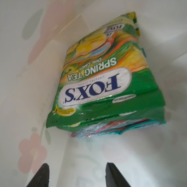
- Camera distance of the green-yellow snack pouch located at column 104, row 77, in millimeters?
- 153 millimeters
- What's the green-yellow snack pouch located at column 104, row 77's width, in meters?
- 0.130 meters
